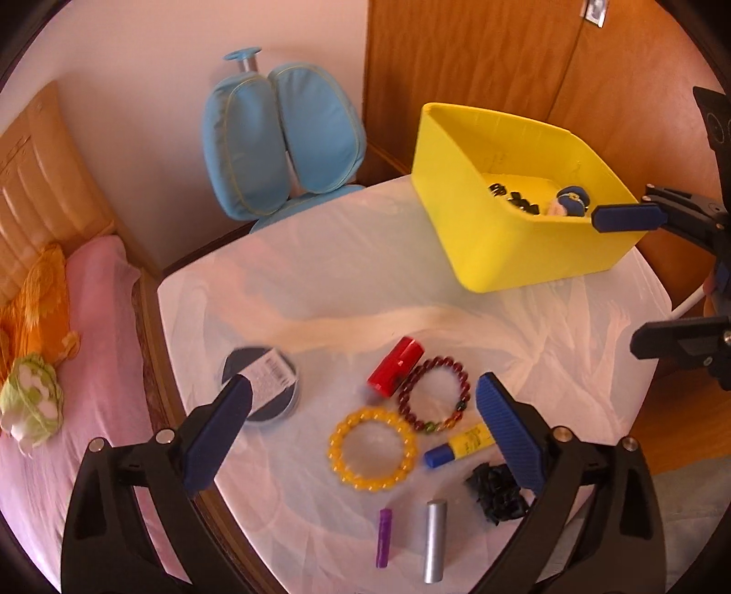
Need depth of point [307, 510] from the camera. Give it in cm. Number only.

18.5

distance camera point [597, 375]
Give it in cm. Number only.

24.8

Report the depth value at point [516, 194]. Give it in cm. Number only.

34.2

